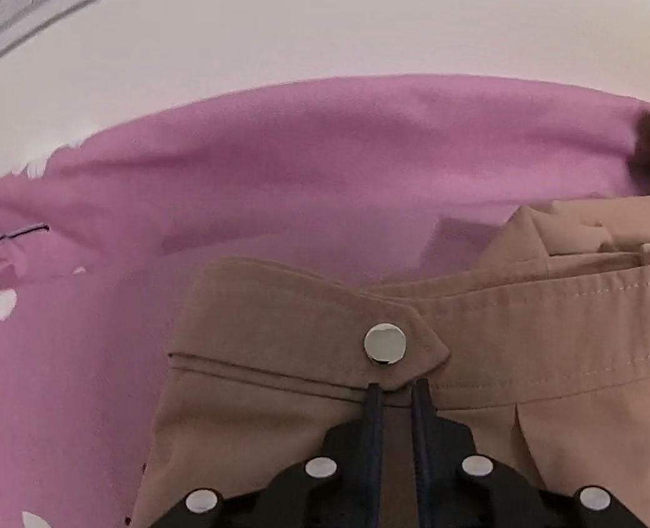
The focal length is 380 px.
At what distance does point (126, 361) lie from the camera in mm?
167

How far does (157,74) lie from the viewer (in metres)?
0.207

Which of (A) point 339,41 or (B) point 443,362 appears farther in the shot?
(A) point 339,41

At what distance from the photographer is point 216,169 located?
22.9 cm

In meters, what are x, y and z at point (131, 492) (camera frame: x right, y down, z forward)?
(-0.086, 0.091, 0.125)

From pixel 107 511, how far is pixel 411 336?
148 mm

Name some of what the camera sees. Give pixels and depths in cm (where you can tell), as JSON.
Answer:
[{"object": "dusty-pink cotton garment", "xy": [609, 399]}, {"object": "pink floral bedsheet", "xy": [78, 343], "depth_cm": 17.5}]

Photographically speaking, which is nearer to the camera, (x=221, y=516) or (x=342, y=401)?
(x=221, y=516)

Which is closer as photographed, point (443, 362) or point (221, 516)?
point (221, 516)

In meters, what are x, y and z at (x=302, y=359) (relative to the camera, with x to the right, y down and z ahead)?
(-0.008, 0.030, 0.120)

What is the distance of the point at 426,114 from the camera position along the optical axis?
213 millimetres

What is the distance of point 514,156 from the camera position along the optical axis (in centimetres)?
21.7

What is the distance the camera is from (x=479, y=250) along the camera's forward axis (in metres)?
0.186

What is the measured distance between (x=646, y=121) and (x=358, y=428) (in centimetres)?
29.9

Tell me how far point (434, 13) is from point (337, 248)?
0.491 feet

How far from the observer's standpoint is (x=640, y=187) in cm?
21.0

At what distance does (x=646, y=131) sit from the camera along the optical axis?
203 mm
